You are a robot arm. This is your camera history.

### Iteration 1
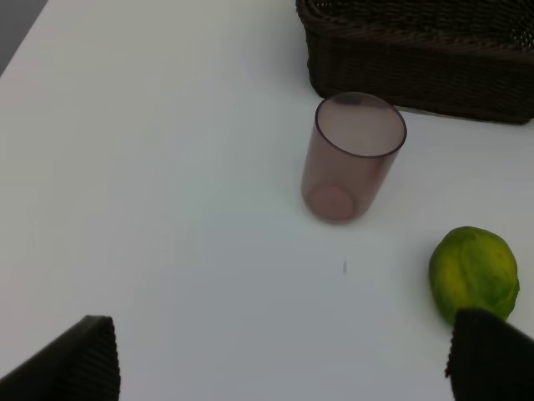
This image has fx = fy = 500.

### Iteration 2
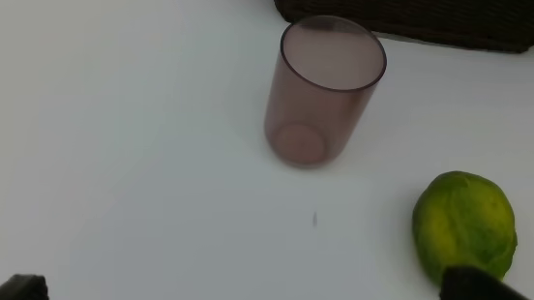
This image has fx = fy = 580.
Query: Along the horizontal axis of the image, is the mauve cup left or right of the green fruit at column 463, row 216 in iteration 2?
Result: Left
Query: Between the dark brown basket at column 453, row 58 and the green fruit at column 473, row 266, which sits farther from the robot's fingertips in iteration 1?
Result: The dark brown basket
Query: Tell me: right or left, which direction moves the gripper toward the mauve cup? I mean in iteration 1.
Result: Right
